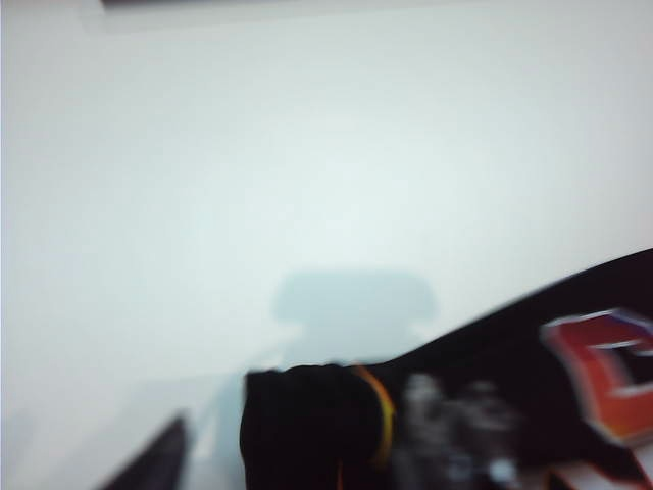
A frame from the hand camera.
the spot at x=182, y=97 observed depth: 28.9 cm
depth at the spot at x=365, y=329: 25.5 cm
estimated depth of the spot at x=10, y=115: 27.0 cm
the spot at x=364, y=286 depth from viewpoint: 26.4 cm
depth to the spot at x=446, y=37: 33.3 cm
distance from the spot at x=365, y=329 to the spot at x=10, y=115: 23.9 cm
